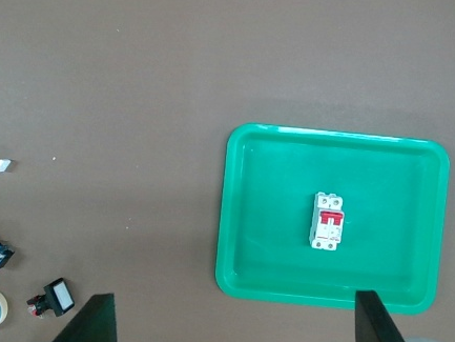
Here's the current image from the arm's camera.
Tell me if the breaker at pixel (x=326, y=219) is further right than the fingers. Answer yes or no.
Yes
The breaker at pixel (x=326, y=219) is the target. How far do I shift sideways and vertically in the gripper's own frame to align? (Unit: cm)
right: 10.4, then down: 8.2
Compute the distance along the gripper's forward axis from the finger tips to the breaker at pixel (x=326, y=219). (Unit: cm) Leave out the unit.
39.6
